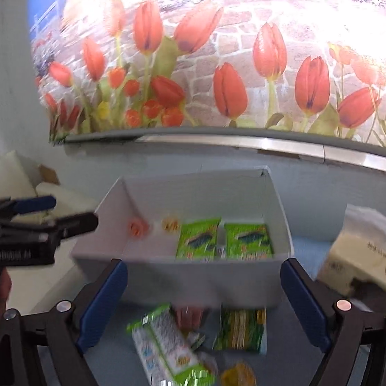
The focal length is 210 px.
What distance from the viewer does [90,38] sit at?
0.395 meters

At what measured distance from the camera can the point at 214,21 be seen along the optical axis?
0.914ft

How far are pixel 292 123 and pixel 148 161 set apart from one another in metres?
0.397

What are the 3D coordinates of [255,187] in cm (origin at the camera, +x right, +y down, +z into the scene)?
(11.4, -1.0, 38.4)

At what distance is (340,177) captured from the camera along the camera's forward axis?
1.160 feet

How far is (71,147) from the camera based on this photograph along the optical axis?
758 mm

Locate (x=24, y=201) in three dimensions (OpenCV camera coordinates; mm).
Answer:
(-195, 8, 191)

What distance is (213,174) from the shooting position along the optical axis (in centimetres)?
38.5

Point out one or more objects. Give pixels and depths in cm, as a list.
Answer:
- small yellow jelly cup (238, 377): 16.6 cm
- long green-and-white foil packet (167, 352): 19.8 cm
- smaller green snack packet (242, 330): 22.9 cm
- white cardboard box (171, 275): 23.7 cm

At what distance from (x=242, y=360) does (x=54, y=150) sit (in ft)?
3.464

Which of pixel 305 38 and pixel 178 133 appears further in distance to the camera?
pixel 178 133

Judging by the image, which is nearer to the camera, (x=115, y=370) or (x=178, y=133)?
(x=115, y=370)

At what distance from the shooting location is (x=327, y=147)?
379mm

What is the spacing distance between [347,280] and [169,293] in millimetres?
255

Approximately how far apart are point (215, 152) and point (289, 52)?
0.889ft

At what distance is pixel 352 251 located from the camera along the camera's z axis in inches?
8.88

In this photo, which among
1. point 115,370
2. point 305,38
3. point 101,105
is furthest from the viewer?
point 101,105

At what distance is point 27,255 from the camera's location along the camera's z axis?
0.369 ft
